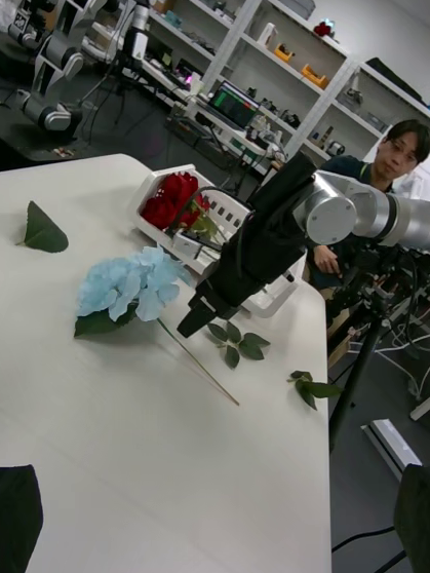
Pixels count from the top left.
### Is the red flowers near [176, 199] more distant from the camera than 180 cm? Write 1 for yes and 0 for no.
0

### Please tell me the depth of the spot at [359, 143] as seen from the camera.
Approximately 561.4 cm

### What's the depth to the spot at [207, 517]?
Approximately 42.7 cm

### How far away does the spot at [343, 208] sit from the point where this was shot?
Approximately 48.7 cm

